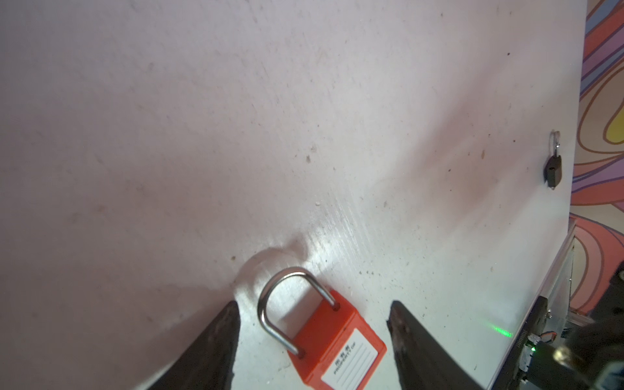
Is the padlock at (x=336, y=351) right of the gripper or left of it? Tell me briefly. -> My answer: right.
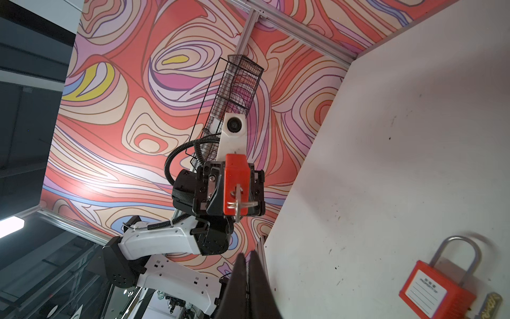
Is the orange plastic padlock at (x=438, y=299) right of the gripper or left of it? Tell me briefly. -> My answer: right.
